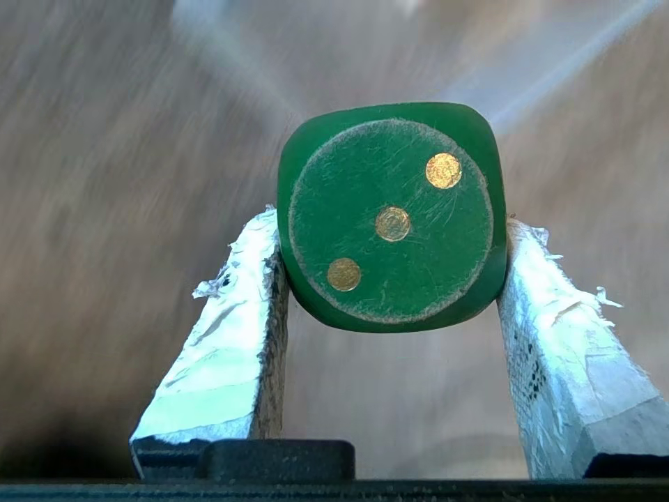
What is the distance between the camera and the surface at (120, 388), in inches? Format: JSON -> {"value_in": 19}
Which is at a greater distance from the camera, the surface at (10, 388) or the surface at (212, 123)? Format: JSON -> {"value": "surface at (10, 388)"}
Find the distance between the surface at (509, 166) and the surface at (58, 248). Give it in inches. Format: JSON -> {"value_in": 16}
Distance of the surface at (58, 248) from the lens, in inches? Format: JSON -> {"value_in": 16}
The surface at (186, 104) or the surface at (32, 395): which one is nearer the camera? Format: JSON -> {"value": "surface at (186, 104)"}
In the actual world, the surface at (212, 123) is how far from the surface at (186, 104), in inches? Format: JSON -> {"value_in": 1}
